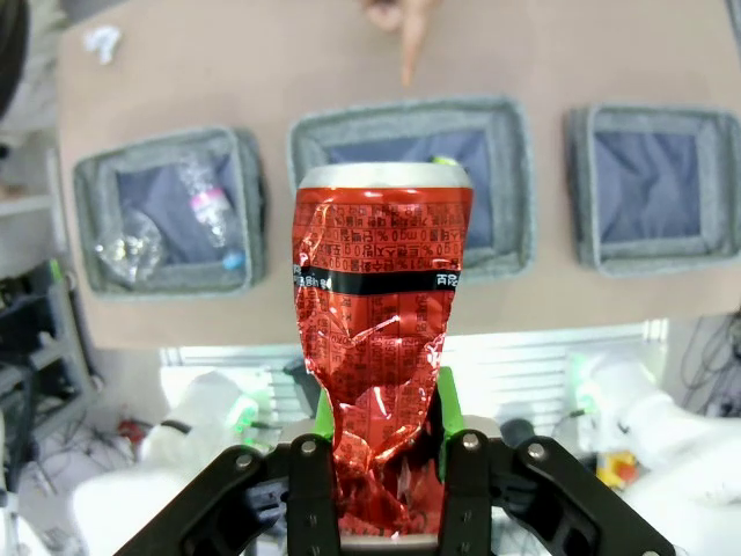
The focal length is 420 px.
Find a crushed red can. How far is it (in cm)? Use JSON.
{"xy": [379, 228], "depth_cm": 9.7}
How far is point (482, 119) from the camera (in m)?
0.513
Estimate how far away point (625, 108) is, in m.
0.459
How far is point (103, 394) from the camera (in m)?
1.749
